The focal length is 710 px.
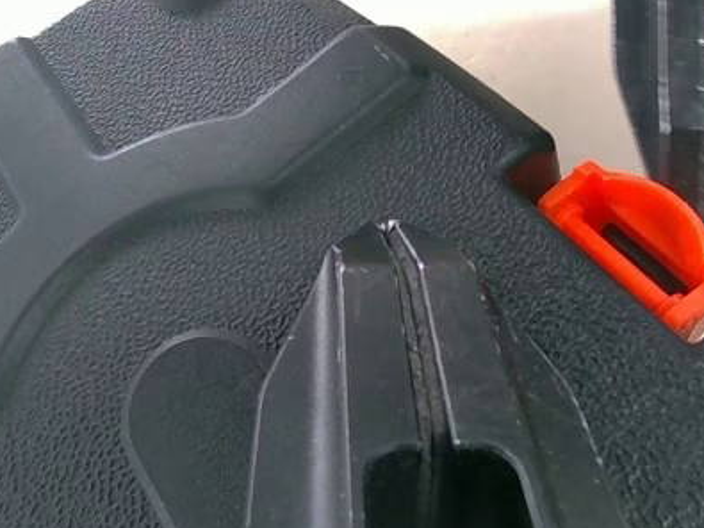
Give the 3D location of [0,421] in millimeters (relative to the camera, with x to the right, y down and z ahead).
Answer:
(-60, 27, 119)

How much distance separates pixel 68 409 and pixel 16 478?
0.013 metres

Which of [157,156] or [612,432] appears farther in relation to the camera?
[157,156]

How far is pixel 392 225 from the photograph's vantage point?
9.8 cm

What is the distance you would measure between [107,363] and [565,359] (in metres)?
0.073

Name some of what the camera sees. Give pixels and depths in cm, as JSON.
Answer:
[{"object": "lid", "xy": [120, 189], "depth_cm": 13.1}, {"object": "latch", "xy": [633, 238], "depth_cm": 11.4}]

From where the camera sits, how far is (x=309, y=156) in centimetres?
12.5

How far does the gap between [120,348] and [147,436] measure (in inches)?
0.66

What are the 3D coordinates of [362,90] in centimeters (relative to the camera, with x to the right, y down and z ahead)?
(0.2, -3.2, 12.8)

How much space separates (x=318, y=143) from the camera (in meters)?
0.126

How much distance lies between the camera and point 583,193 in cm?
11.4

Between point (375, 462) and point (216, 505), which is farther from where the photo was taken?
point (216, 505)

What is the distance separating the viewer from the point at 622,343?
0.099 meters

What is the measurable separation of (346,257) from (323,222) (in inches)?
1.58

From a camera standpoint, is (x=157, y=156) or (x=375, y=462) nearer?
(x=375, y=462)

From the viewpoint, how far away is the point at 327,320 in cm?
7.1

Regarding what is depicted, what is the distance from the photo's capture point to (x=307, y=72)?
133 millimetres

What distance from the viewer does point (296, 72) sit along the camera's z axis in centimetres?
13.4
